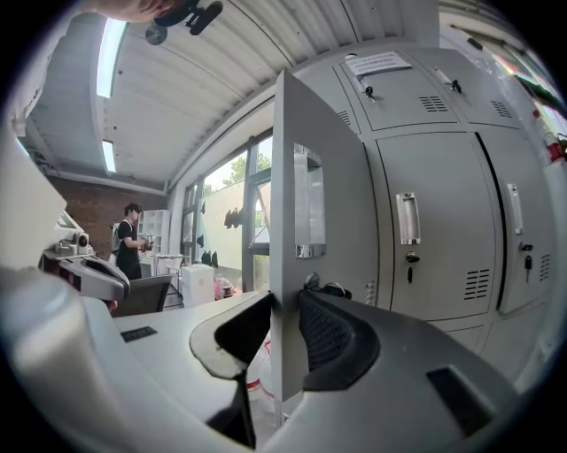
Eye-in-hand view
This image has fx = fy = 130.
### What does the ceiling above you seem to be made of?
The ceiling seems to be made of corrugated metal sheets.

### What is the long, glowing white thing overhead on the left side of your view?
It is a ceiling light.

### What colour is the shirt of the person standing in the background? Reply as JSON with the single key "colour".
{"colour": "black"}

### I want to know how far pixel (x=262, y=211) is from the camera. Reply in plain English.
Relative to the camera, pixel (x=262, y=211) sits at a depth of 1544 millimeters.

